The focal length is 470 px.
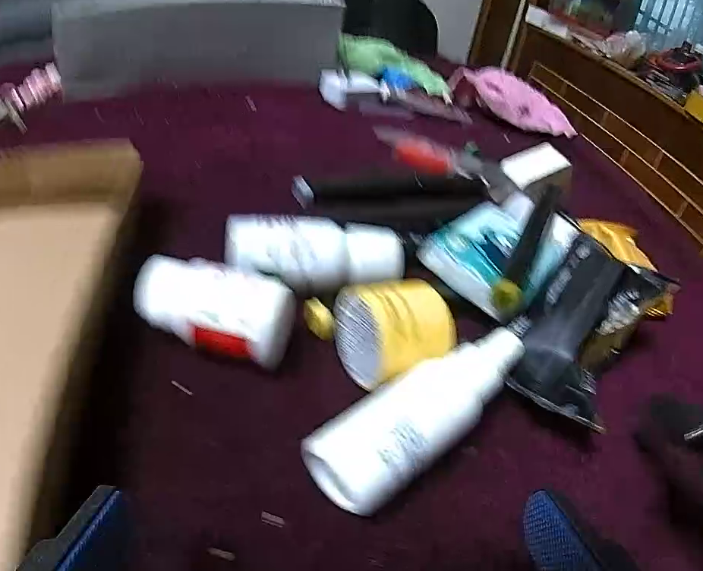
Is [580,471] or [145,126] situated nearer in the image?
[580,471]

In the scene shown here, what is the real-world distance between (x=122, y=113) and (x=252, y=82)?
0.137m

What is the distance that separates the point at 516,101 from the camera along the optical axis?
0.476 metres

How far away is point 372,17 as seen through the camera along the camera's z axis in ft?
4.493

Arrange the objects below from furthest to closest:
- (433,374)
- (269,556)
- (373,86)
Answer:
(373,86) > (433,374) > (269,556)

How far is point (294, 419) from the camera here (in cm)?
17.3

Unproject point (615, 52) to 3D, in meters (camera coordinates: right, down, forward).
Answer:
(0.698, -0.650, 0.987)

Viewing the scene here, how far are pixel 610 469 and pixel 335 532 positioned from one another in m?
0.133

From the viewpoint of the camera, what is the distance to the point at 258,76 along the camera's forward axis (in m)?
0.437

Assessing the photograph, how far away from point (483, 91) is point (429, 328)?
0.391 m

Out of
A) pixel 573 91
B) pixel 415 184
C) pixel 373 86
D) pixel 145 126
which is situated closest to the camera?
pixel 415 184

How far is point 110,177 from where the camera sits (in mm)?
236

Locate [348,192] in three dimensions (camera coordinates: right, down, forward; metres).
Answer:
(-0.002, -0.059, 0.291)

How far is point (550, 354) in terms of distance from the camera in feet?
0.606

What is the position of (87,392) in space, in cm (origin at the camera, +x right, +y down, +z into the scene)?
(-10.4, 4.0, 16.0)

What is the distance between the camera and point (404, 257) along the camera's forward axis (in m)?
0.246

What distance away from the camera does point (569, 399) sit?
0.177m

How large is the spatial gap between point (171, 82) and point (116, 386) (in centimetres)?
35.6

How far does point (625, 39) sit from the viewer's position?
0.958m

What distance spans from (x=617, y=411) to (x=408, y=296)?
0.435 ft

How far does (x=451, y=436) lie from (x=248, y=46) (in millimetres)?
410

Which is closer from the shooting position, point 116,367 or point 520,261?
point 116,367
